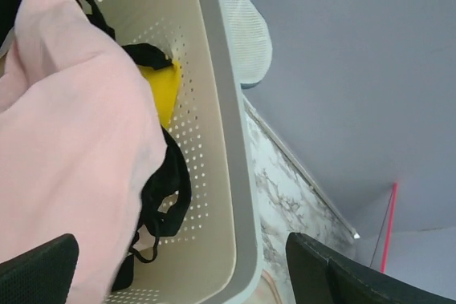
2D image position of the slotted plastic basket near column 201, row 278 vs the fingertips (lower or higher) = Lower.
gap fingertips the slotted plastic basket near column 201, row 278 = 0.186 metres.
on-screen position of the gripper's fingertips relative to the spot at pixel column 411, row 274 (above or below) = Above.
